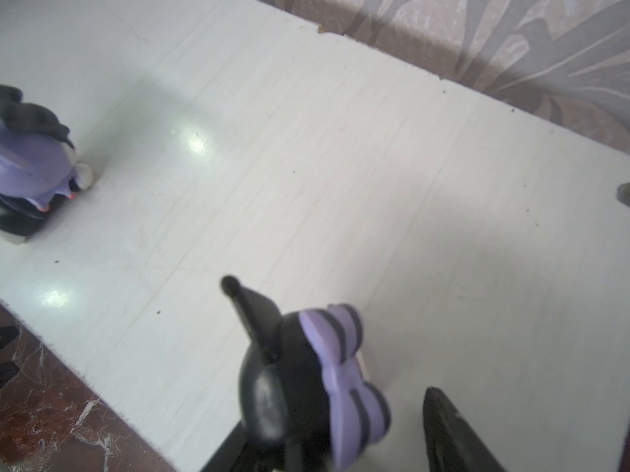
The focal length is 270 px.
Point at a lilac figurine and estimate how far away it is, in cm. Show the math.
Position in the image: (25, 167)
Endpoints: (31, 103), (31, 234)
Size in pixels = 234 - 103 = 131 px
Physical size: about 5.4 cm
Distance from the camera = focal length * physical size / size in pixels = 270 * 5.4 / 131 = 11.1 cm
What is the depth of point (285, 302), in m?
0.11
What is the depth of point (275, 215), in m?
0.12
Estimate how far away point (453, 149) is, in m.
0.13
